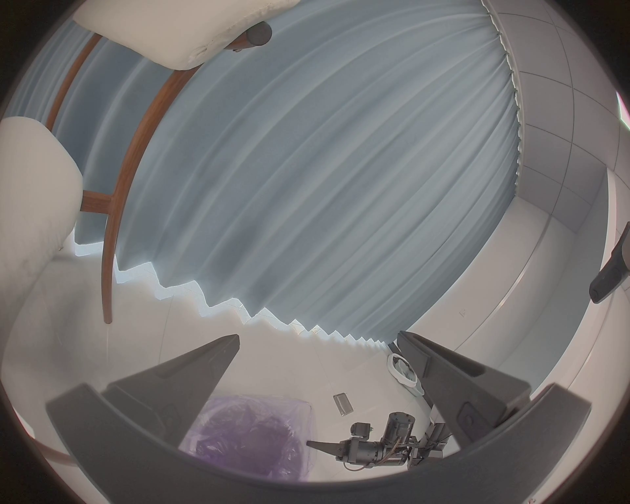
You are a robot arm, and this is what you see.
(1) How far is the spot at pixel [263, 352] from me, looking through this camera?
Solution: 669 mm from the camera.
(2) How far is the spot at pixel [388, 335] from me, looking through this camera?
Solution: 1726 mm from the camera.
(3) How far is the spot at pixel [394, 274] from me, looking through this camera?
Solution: 1023 mm from the camera.
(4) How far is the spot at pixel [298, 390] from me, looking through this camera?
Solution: 620 mm from the camera.
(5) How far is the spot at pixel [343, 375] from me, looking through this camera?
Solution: 910 mm from the camera.
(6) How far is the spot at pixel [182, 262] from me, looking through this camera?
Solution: 487 mm from the camera.
